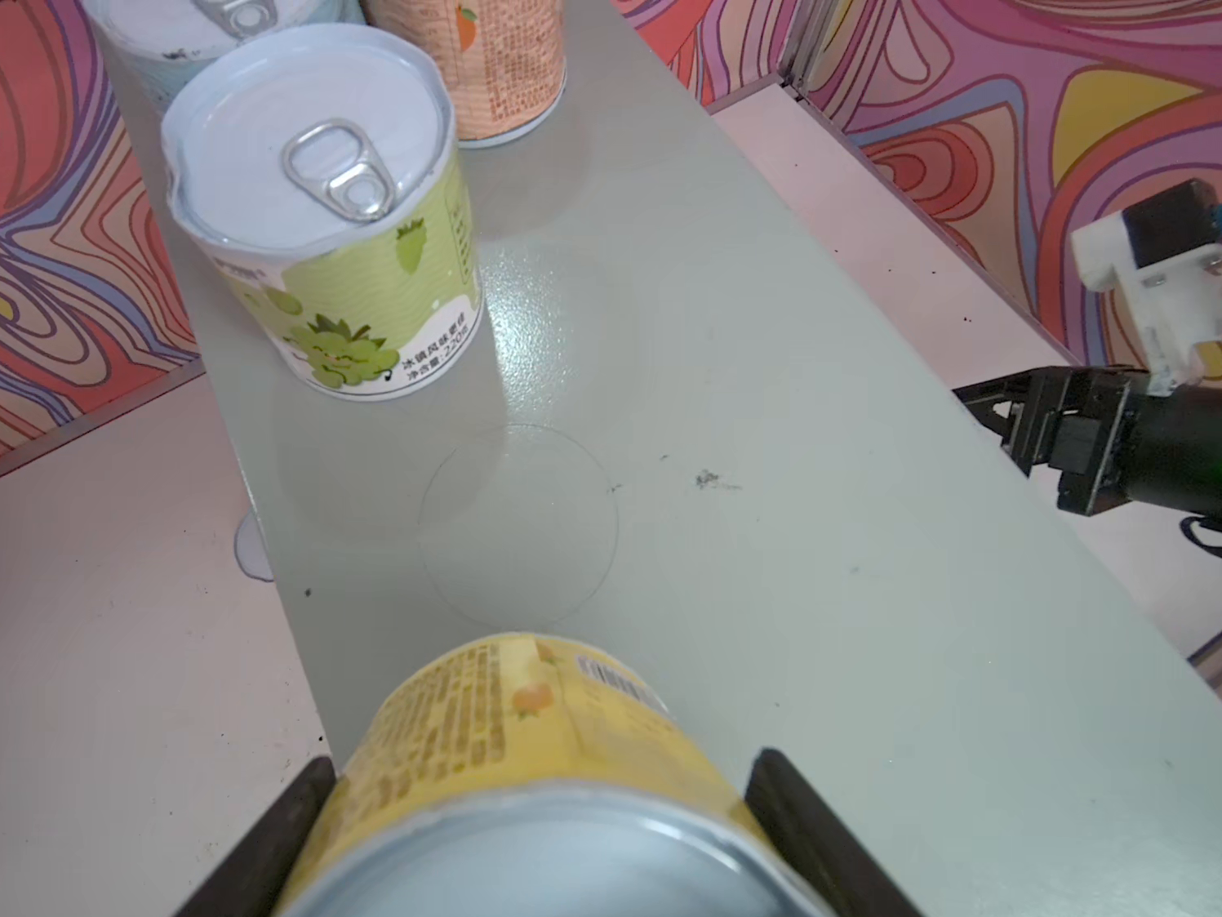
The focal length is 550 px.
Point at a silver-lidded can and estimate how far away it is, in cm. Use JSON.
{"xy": [171, 38], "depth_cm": 15.5}
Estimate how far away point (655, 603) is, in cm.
15.6
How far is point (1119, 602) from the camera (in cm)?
15.0
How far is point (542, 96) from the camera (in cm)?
21.3
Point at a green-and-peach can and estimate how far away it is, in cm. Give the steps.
Pixel: (318, 195)
Opposite edges: (193, 237), (466, 193)
Span in pixels = √((466 − 193)² + (237 − 193)²) = 277 px
Actual span ≈ 6.7 cm
Depth = focal length × actual span / span in pixels = 550 × 6.7 / 277 = 13.3 cm
